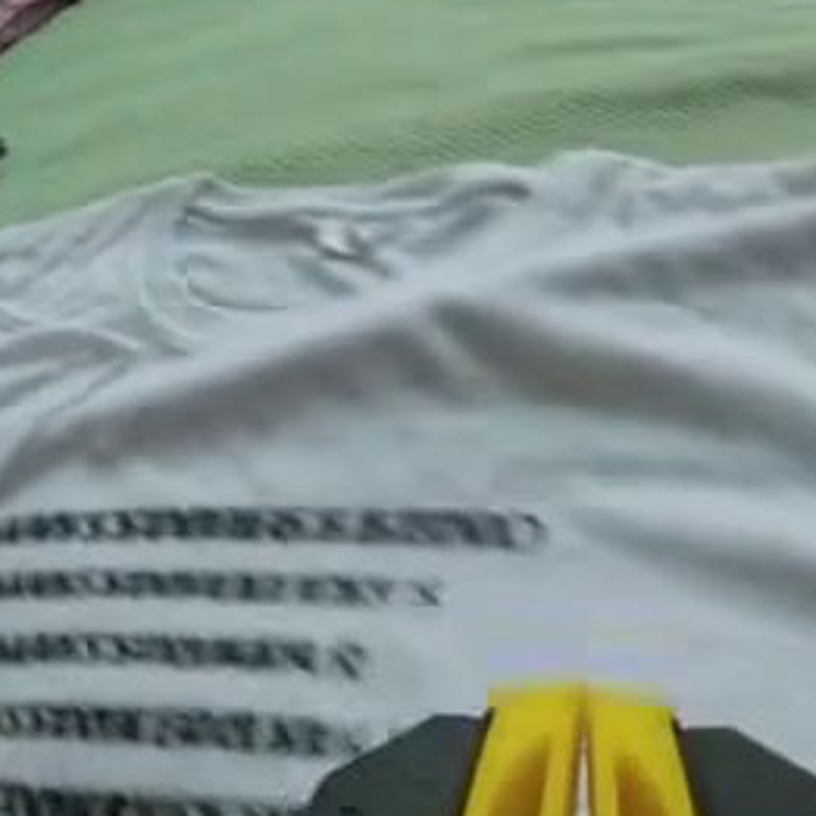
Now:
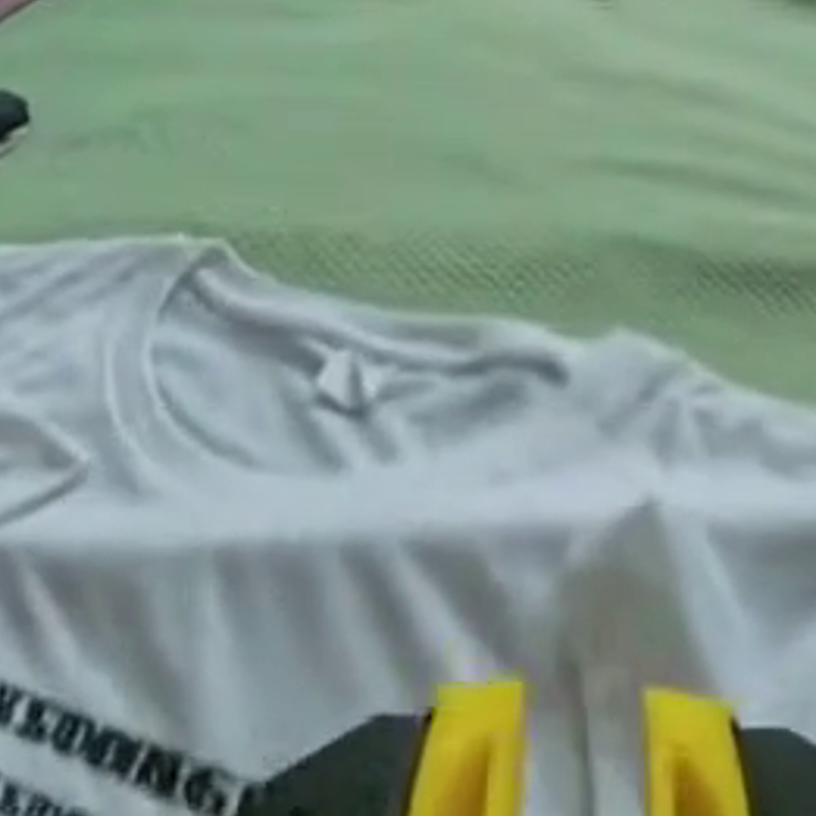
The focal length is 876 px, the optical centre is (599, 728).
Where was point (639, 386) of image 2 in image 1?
[593, 184]
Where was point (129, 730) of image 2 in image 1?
[211, 505]
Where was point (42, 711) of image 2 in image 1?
[131, 518]
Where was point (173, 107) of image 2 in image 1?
[135, 109]
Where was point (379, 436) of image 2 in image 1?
[381, 266]
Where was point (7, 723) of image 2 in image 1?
[102, 535]
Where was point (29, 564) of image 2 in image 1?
[99, 425]
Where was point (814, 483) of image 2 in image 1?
[761, 210]
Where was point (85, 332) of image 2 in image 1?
[110, 266]
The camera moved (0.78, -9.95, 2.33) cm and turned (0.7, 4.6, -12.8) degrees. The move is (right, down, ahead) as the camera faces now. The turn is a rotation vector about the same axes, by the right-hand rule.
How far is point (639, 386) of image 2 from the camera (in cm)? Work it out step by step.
In image 1: (593, 184)
Lens distortion: too large to triangulate
Depth by eye: about 32.1 cm
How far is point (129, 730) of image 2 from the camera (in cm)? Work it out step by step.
In image 1: (211, 505)
Lens distortion: too large to triangulate
Depth by eye: about 24.1 cm
